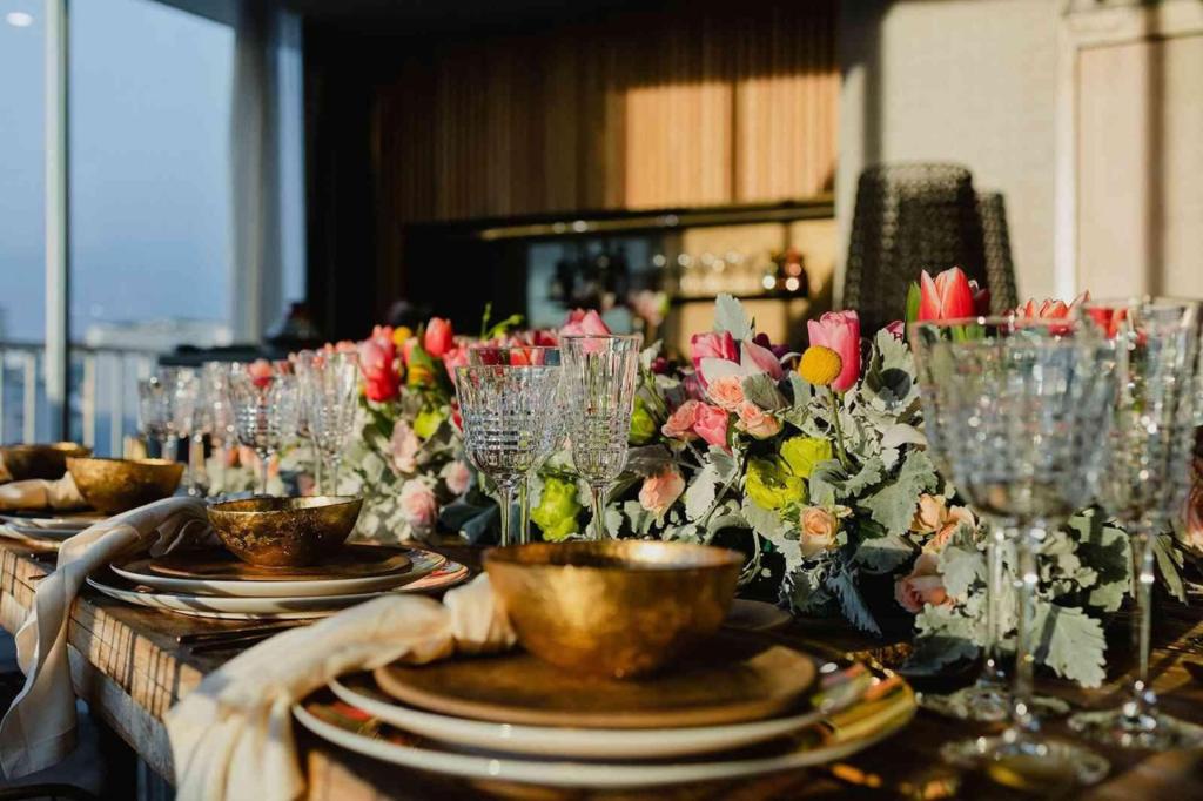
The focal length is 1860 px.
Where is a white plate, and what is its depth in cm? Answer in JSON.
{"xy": [610, 769], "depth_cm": 76.9}
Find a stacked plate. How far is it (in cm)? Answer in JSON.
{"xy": [611, 719], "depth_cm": 80.6}
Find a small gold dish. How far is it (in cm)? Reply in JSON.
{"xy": [612, 600], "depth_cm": 84.0}
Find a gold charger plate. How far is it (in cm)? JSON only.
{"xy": [613, 700], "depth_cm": 84.1}
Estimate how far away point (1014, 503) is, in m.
0.881
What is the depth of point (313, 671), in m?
0.879
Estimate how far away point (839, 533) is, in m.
1.141
